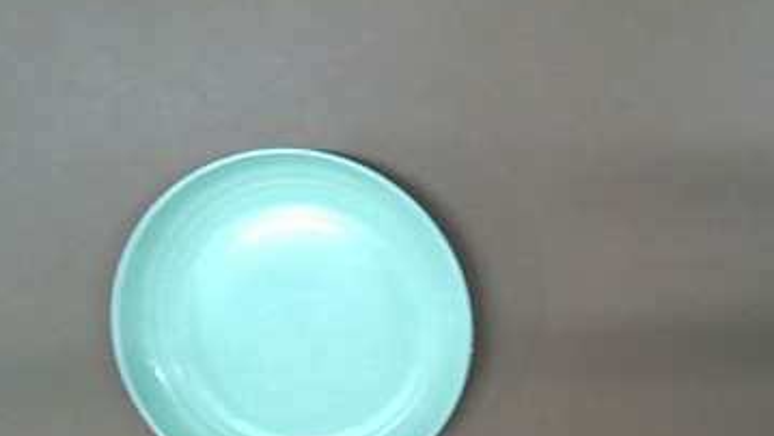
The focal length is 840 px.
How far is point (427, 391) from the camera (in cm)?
47.8
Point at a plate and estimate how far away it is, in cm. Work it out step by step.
Position in the image: (294, 324)
Endpoints: (111, 324), (473, 324)
Span in the image = 473 - 111 = 362 px
Real span ≈ 20.1 cm
Depth = focal length · real span / span in the image = 840 · 20.1 / 362 = 46.6 cm
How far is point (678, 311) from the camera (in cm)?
48.2
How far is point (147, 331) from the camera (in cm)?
47.6
